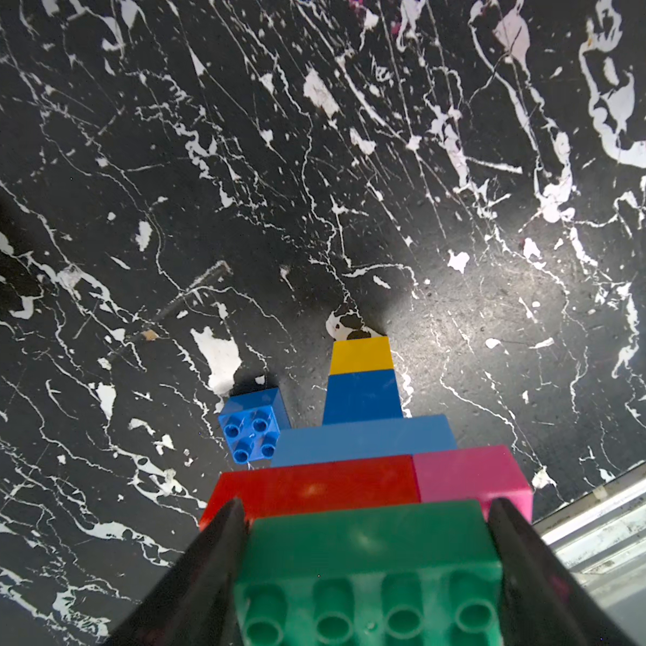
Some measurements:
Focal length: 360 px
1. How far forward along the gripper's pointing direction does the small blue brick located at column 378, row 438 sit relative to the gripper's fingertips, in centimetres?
3.0 centimetres
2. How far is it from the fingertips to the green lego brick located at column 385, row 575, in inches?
0.7 inches
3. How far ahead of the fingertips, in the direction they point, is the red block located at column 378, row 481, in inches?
0.4 inches
